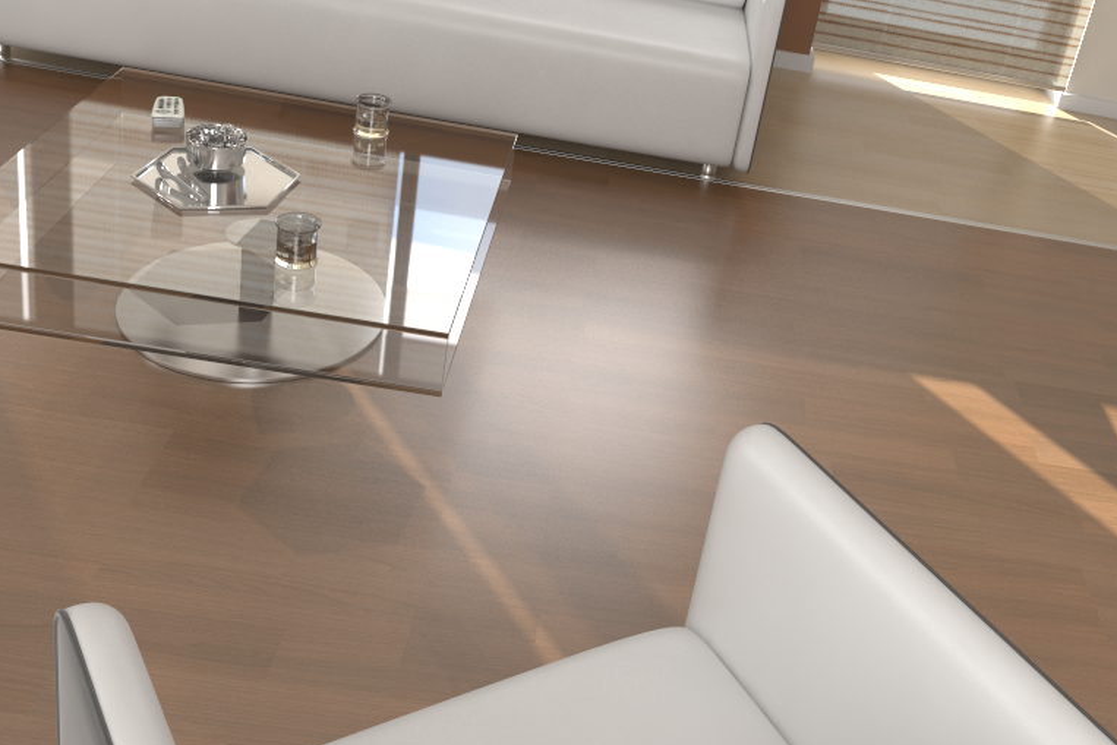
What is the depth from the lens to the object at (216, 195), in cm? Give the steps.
Opposite edges: (133, 179), (299, 179)
Actual size across the line of sight ≈ 32.5 cm
Size in the image = 299 - 133 = 166 px
Focal length ≈ 1300 px
Distance = focal length × actual size / size in the image = 1300 × 32.5 / 166 = 254.5 cm
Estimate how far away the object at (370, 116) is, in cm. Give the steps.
Opposite edges: (373, 93), (373, 139)
Actual size across the line of sight ≈ 10.0 cm
Size in the image = 139 - 93 = 46 px
Distance = focal length × actual size / size in the image = 1300 × 10.0 / 46 = 282.6 cm
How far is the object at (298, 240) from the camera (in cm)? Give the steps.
Opposite edges: (298, 212), (298, 269)
Actual size across the line of sight ≈ 10.1 cm
Size in the image = 269 - 212 = 57 px
Distance = focal length × actual size / size in the image = 1300 × 10.1 / 57 = 230.4 cm
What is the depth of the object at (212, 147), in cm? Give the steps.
Opposite edges: (185, 147), (246, 147)
Actual size across the line of sight ≈ 12.0 cm
Size in the image = 246 - 185 = 61 px
Distance = focal length × actual size / size in the image = 1300 × 12.0 / 61 = 255.7 cm
